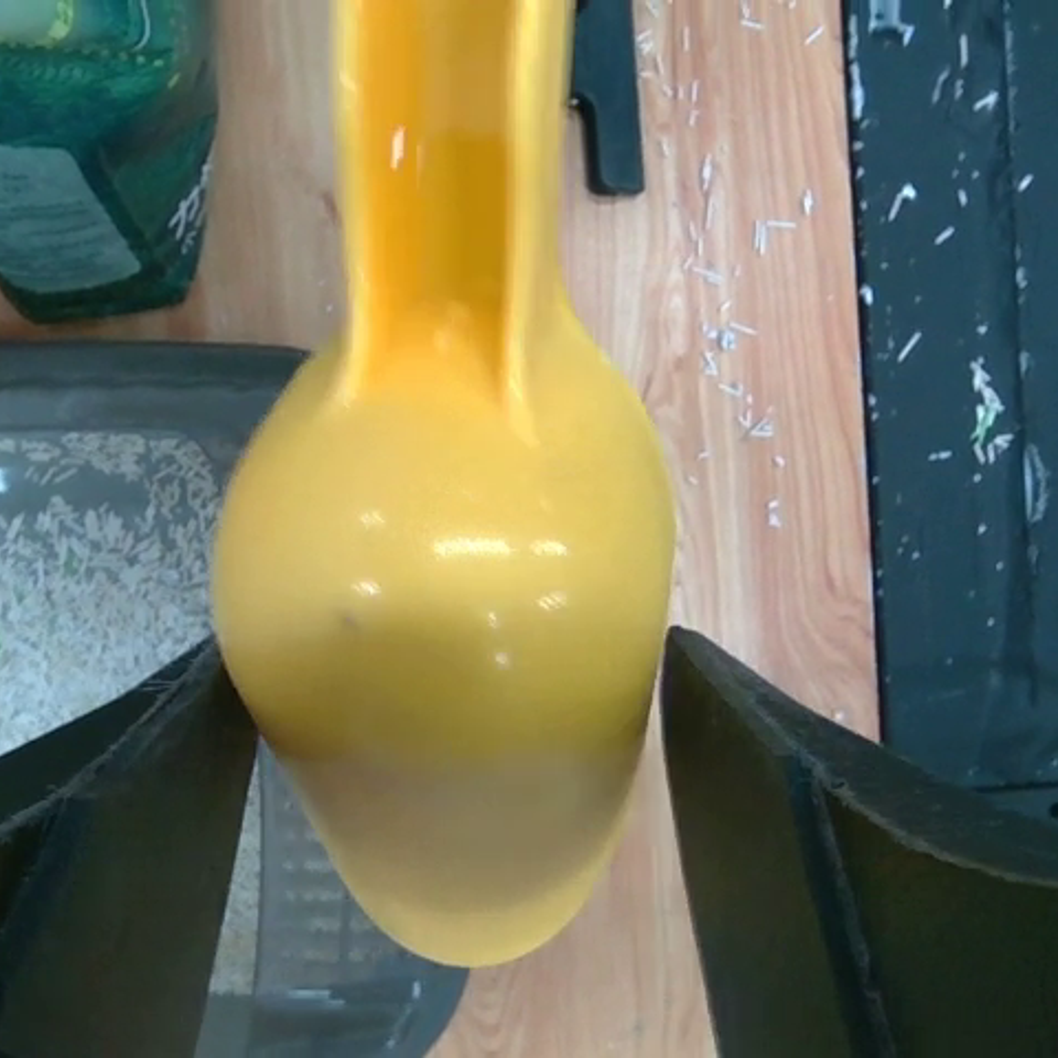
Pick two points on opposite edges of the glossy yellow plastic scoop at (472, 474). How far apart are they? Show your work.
Real size ≈ 5.2 cm
Edges: (257, 435), (673, 512)
Size in the image = √((673 − 257)² + (512 − 435)²) = 423 px
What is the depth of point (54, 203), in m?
0.285
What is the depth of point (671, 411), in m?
0.381
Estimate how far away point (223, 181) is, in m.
0.367
